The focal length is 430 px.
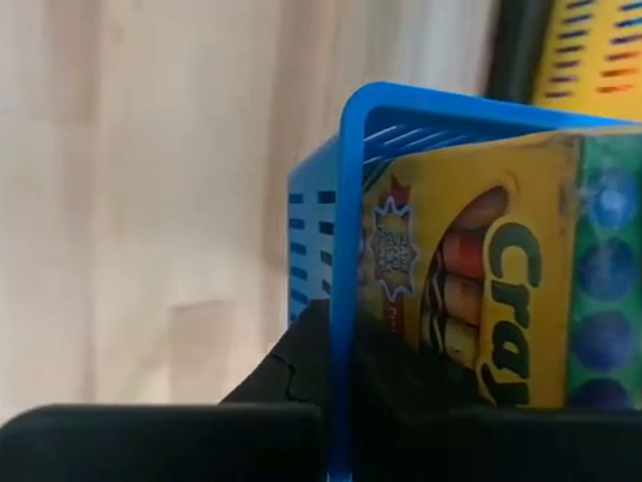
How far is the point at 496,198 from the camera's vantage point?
0.242 ft

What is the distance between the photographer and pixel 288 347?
0.077m

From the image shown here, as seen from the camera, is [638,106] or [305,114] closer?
[638,106]

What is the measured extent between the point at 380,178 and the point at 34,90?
175 mm

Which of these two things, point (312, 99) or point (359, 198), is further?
point (312, 99)

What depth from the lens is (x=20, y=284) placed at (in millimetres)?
201

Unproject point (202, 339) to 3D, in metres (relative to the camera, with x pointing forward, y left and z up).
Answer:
(0.281, 0.078, -0.065)

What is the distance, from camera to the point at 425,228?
91 millimetres

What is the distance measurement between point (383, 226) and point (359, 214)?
25mm

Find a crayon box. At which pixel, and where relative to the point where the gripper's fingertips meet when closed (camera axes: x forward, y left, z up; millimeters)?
(500,295), offset (-37, -25, 10)

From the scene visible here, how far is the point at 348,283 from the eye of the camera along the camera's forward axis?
83 mm

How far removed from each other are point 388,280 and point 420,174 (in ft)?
0.086

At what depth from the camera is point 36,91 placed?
0.190m

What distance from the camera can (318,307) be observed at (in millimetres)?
99

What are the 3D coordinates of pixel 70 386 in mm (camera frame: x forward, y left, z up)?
(227, 137, -79)

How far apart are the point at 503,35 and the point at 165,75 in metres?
0.176

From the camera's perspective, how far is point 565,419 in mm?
35

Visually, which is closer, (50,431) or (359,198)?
(50,431)
